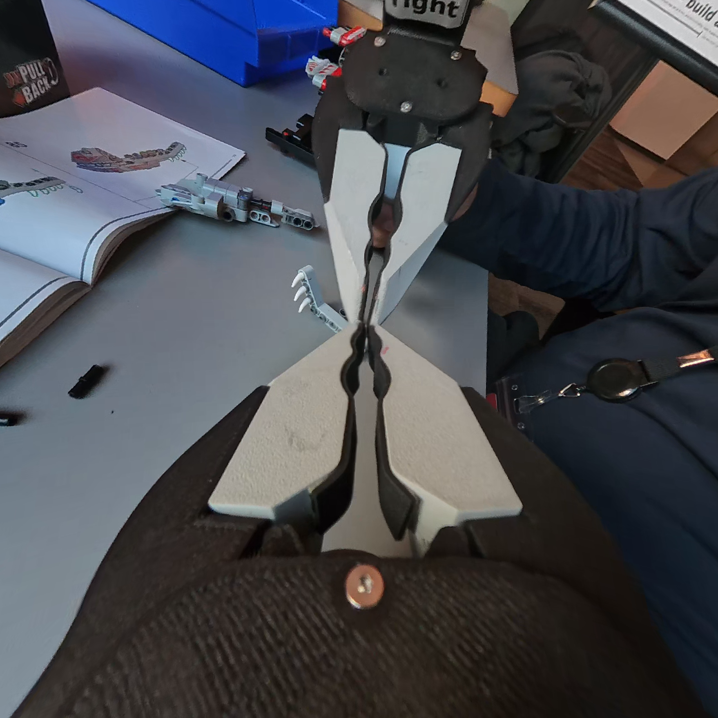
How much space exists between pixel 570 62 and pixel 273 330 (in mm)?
1258

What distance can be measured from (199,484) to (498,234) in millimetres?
307

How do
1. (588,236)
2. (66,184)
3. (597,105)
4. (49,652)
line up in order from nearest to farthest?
(49,652) → (66,184) → (588,236) → (597,105)

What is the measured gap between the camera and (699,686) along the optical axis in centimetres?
16.5

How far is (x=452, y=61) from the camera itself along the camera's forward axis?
0.548 feet

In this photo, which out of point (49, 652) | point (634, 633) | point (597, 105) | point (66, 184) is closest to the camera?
point (634, 633)

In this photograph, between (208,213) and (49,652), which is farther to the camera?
(208,213)

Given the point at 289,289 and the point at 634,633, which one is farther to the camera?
the point at 289,289

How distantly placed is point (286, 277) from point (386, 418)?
173 mm

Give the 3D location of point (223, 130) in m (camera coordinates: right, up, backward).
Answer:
(-0.124, 0.212, -0.306)

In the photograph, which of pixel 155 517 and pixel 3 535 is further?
pixel 3 535

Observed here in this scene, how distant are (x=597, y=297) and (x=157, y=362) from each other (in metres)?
0.413

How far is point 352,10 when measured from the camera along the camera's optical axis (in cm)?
45.8

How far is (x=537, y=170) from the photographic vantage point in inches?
40.85

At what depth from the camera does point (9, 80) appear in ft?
0.723

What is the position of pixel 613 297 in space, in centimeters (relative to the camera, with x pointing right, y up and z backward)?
(27.2, 6.7, -34.2)

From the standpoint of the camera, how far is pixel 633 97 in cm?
366.6

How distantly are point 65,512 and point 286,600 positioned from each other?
0.130 m

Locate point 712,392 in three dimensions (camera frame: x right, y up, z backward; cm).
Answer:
(20.9, -1.9, -18.8)

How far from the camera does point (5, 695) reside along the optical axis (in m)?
0.102

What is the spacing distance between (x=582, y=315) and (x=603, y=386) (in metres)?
0.238

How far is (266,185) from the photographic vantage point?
0.281 meters

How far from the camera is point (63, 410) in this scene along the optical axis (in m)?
0.147
